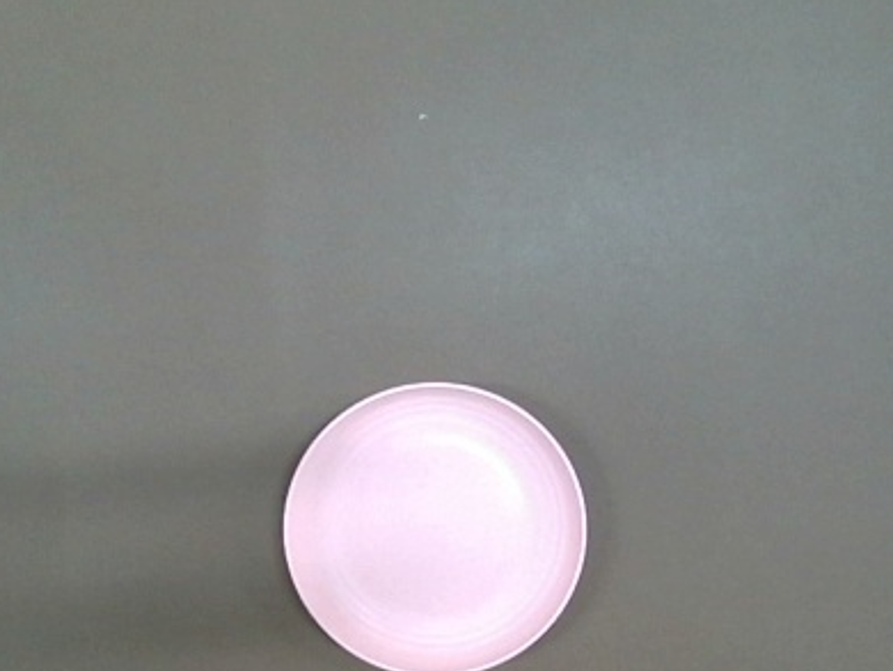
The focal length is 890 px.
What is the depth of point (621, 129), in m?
0.56
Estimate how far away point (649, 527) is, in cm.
60.0
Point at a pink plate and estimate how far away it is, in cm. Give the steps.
Position in the image: (433, 511)
Edge pixels: (285, 530), (585, 530)
Apparent size = 585 - 285 = 300 px
Actual size: about 19.6 cm
Depth = focal length * actual size / apparent size = 890 * 19.6 / 300 = 58.1 cm
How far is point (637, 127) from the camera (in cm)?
56.0
